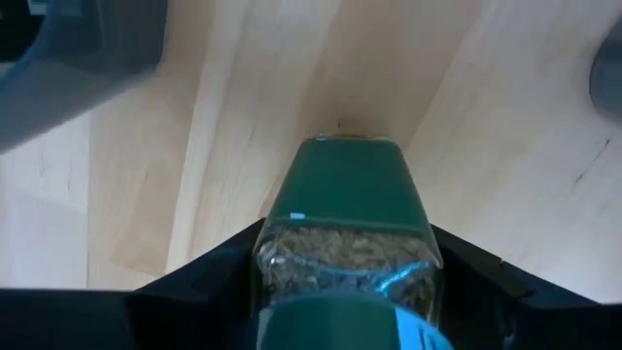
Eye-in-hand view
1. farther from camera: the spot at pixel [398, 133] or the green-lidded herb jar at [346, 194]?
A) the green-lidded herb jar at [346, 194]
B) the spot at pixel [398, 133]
B)
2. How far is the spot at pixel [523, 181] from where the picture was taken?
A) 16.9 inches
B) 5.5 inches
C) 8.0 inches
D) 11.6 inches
B)
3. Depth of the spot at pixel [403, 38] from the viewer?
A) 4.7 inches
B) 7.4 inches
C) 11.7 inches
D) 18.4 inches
A)
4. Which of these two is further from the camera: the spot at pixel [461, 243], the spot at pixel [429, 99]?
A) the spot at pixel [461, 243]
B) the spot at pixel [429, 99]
B)
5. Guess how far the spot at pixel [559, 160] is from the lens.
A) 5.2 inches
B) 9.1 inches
A)
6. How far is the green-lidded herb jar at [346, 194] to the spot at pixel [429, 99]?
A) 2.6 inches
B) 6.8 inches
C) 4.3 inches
A)
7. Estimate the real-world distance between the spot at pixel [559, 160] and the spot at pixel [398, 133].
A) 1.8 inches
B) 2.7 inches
B)
